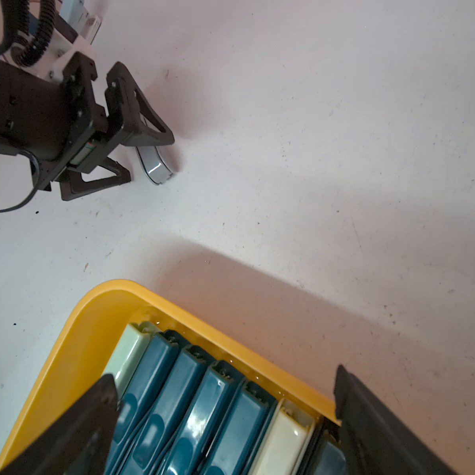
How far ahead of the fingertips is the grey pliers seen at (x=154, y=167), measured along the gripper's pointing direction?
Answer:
227 mm
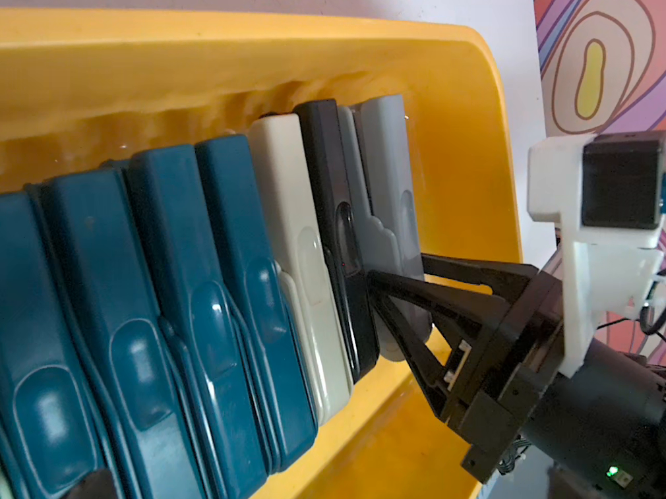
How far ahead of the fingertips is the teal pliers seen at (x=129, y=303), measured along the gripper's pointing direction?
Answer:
61 mm
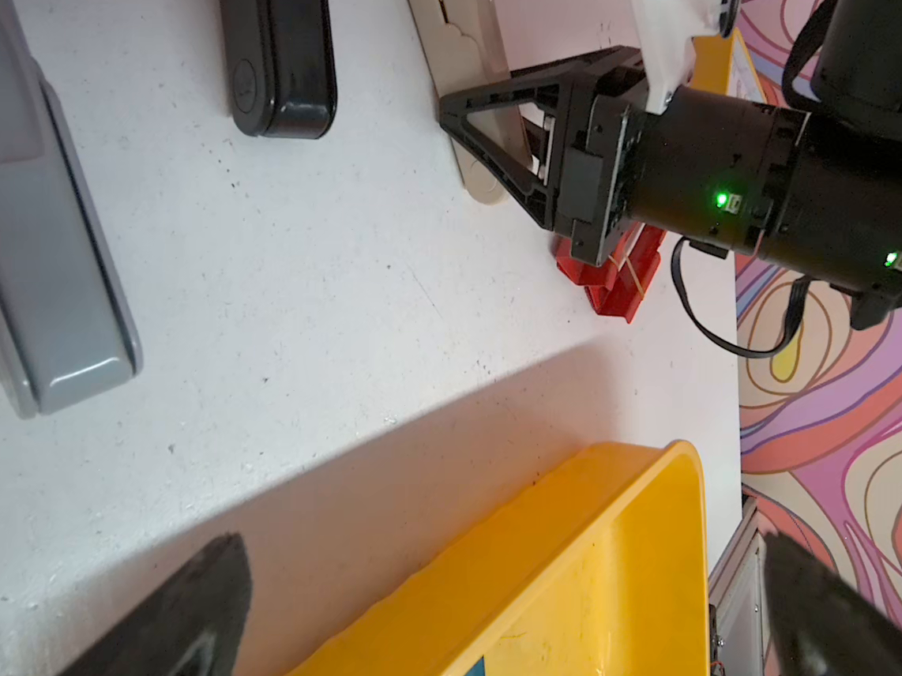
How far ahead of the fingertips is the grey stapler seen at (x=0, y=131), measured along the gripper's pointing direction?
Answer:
57 mm
